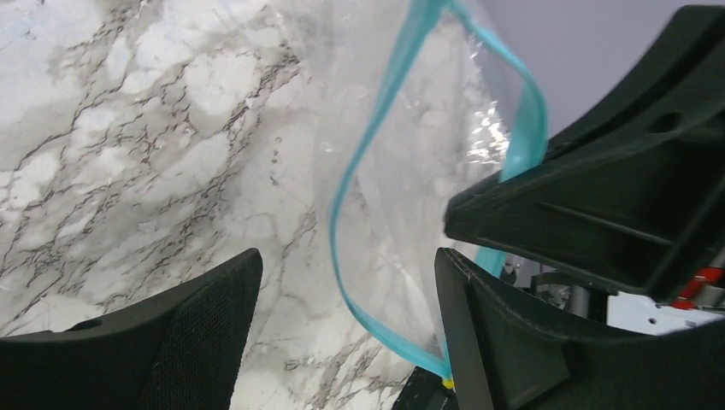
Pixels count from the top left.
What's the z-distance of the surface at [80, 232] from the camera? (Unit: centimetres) 21 centimetres
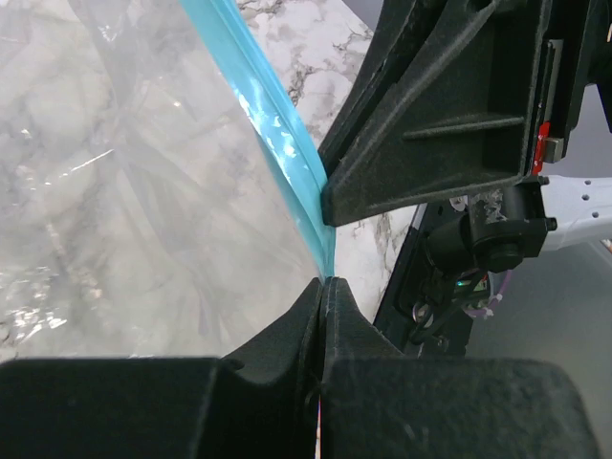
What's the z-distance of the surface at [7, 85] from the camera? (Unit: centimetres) 33 centimetres
